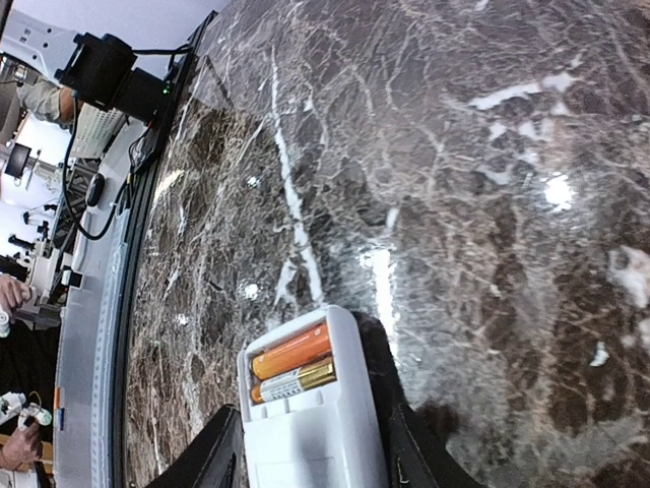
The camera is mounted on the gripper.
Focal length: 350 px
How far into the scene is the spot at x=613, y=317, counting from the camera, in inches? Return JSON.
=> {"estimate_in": 2.5}
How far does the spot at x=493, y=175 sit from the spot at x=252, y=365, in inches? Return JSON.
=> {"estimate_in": 4.3}
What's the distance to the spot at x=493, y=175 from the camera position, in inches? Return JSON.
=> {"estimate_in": 3.9}
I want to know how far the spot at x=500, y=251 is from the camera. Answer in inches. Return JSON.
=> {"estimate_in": 3.6}
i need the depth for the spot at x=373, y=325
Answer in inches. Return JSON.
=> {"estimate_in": 4.5}
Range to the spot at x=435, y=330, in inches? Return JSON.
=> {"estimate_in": 3.9}
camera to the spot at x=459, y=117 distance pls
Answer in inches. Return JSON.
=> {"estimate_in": 4.4}
